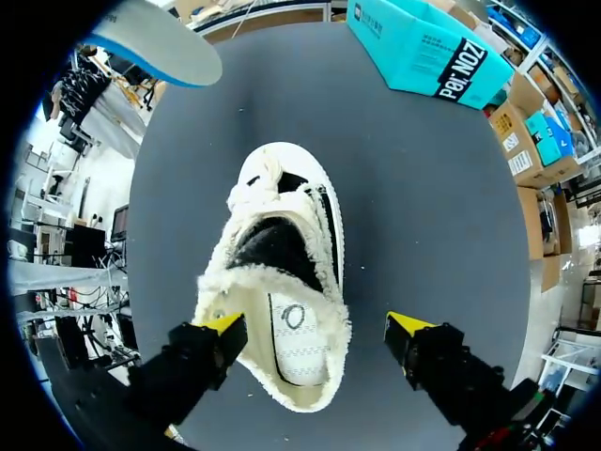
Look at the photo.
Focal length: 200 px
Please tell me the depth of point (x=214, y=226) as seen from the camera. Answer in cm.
21.0 centimetres
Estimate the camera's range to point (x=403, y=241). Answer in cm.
20.0 centimetres
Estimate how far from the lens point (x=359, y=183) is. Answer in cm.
21.0 centimetres
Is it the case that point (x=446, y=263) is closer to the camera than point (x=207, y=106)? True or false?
True
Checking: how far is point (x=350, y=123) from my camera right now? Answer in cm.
22.2 centimetres
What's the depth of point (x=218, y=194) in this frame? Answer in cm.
21.6 centimetres
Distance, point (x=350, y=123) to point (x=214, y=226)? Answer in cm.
21.3 centimetres
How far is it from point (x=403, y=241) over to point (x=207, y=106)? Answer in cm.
35.9 centimetres
